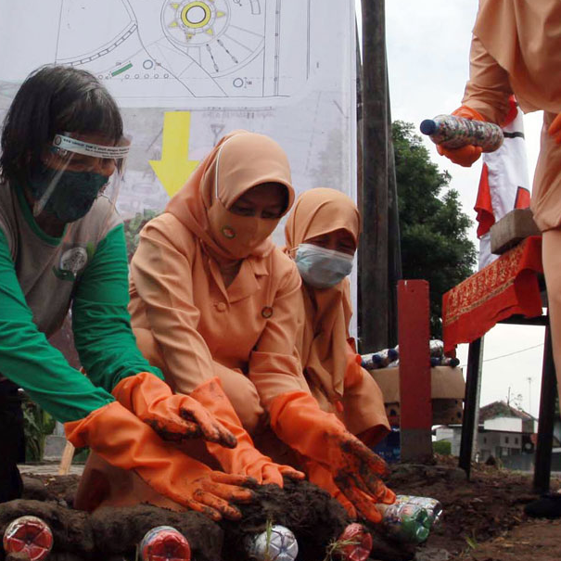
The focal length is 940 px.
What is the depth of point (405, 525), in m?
2.453
